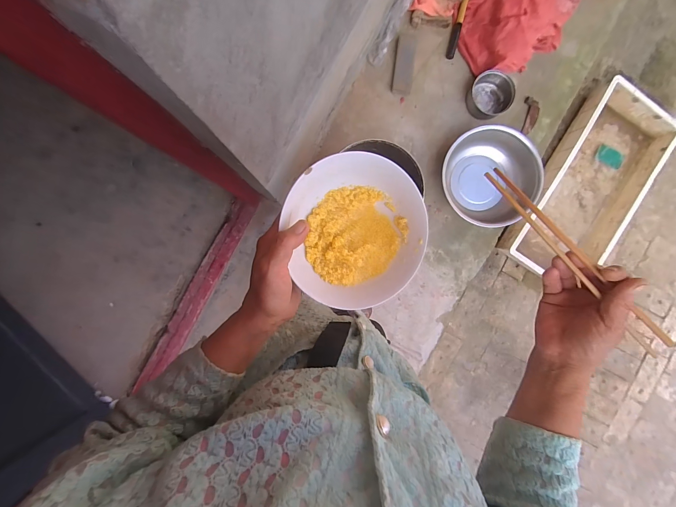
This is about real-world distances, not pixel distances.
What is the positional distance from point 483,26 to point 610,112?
2.163 feet

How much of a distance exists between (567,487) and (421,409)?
185 millimetres

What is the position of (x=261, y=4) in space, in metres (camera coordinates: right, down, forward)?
(-0.101, -0.325, 0.386)

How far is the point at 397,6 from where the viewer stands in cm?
110.5

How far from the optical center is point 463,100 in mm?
1162

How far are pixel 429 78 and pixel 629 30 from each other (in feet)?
3.10

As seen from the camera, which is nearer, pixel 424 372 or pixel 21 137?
pixel 21 137

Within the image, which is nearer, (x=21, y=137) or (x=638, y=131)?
(x=21, y=137)

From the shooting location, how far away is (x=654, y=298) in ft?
4.49

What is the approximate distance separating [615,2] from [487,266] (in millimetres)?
1158

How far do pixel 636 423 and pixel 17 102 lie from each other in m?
2.69

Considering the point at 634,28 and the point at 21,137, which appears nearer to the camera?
the point at 21,137

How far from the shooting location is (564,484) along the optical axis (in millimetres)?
300

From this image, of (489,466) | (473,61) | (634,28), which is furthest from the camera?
(634,28)

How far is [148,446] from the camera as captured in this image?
22.2cm

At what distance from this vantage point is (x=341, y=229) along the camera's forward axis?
336mm

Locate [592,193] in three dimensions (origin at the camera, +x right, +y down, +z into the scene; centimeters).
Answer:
(110.2, -26.1, 127.6)

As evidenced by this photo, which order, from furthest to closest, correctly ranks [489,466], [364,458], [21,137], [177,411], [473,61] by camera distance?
1. [473,61]
2. [21,137]
3. [489,466]
4. [177,411]
5. [364,458]

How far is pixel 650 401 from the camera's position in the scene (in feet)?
4.49

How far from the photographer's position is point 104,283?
3.348 ft

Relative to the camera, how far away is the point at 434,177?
45.83 inches

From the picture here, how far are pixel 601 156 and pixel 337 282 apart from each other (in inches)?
60.23

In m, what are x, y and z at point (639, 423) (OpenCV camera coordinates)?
(1.386, 0.783, 1.359)
